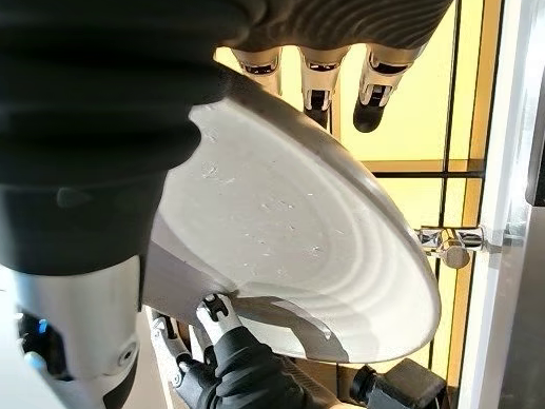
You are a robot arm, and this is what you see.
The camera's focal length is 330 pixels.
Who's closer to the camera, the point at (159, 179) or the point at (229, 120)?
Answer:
point at (159, 179)
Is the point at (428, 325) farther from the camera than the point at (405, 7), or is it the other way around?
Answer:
point at (428, 325)
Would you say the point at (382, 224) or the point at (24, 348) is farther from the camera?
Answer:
point at (382, 224)
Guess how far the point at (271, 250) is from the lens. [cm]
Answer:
19.1
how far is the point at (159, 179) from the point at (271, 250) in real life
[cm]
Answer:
12.8
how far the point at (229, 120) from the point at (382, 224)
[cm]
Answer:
6.9
